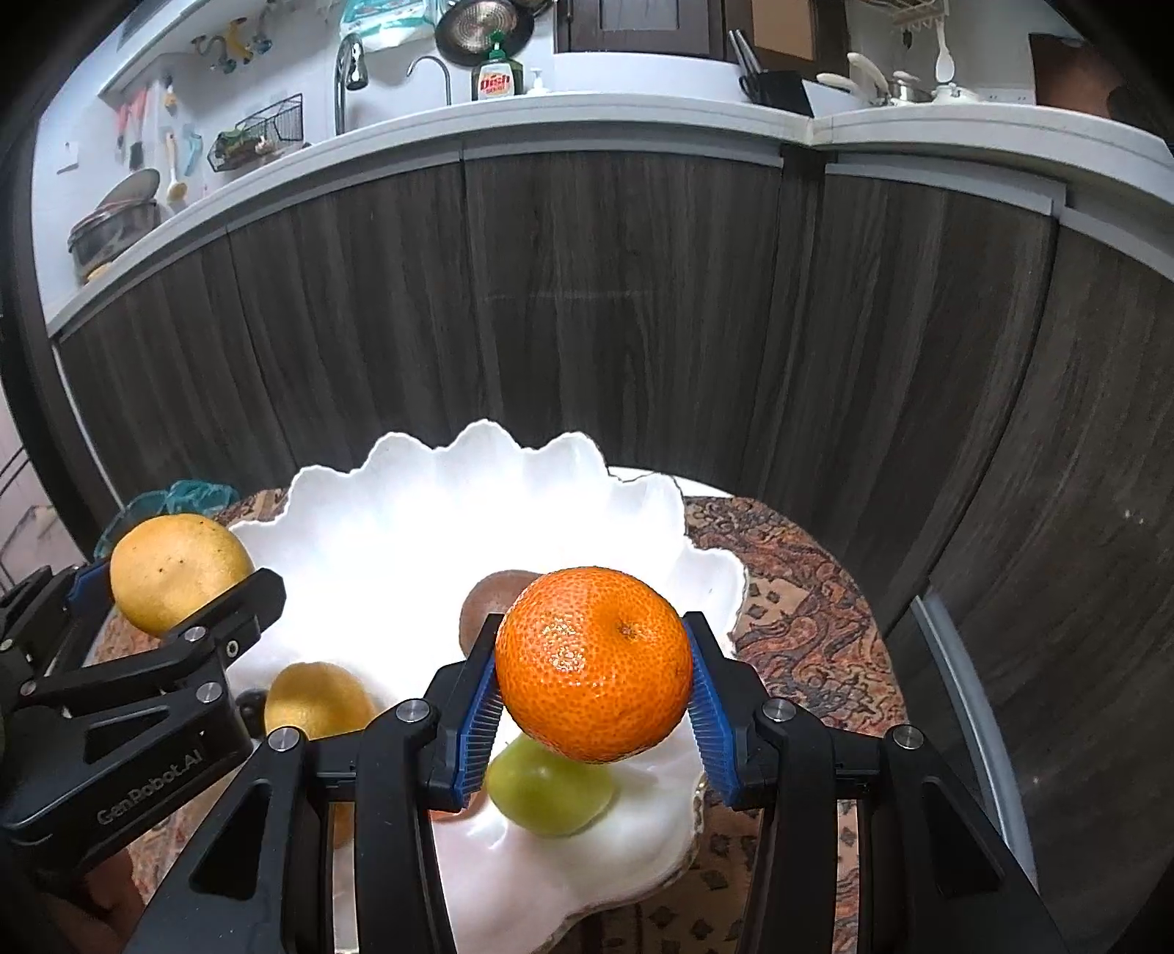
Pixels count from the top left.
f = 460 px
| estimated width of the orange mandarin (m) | 0.042 |
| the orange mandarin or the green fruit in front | orange mandarin |
